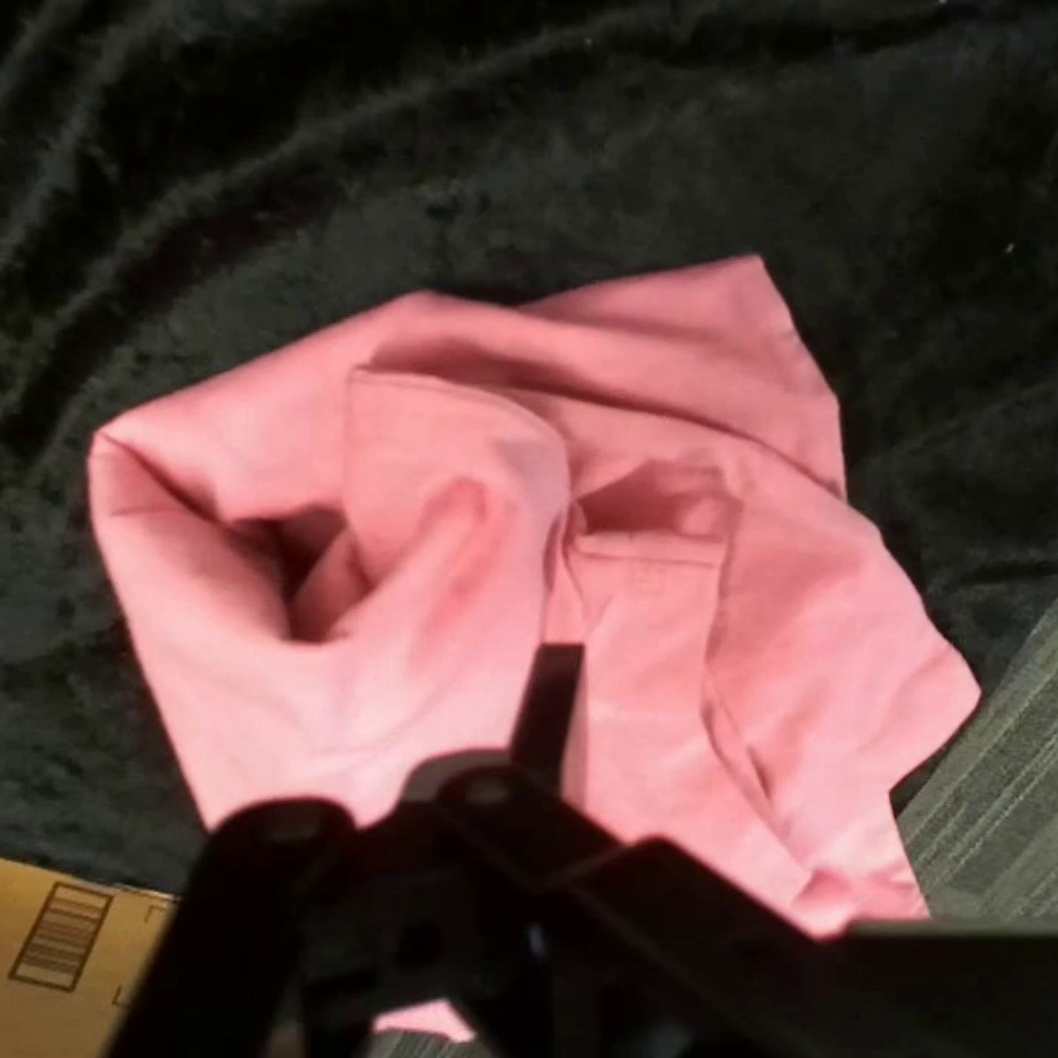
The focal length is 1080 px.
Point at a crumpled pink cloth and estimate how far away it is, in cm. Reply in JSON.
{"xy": [642, 617], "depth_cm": 22.0}
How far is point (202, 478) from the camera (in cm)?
20.9
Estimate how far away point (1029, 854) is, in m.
1.648
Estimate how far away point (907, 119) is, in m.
0.214
